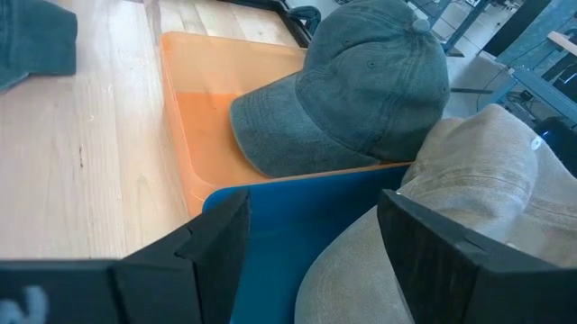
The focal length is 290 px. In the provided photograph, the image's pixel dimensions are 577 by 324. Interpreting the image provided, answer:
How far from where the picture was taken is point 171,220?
0.769ft

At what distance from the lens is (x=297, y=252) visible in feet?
0.841

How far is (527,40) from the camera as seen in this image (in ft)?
10.796

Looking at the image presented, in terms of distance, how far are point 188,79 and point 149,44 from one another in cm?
9.9

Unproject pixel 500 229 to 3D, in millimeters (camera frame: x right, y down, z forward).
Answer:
(119, 38, 162)

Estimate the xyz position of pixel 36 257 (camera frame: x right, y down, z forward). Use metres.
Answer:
(-0.163, 0.062, 0.187)

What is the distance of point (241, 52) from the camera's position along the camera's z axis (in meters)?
0.324

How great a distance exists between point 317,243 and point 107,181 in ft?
0.614

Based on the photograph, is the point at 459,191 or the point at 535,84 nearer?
the point at 459,191

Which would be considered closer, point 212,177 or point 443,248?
point 443,248

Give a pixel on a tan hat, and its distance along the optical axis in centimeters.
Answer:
(469, 198), 16.6 centimeters

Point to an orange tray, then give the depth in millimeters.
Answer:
[199,135], 302 millimeters

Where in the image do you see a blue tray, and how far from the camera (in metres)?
[297, 216], 0.263 metres

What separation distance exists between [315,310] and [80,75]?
0.316 m

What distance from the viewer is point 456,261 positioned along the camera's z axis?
0.214 ft

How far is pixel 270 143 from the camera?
0.288m

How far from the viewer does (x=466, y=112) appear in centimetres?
269.3

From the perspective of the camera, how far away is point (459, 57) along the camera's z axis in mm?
3662

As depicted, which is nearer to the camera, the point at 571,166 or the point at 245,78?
the point at 245,78

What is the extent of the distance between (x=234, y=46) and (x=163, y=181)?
0.163 metres

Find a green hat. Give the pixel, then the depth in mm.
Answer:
[361,90], 250 mm
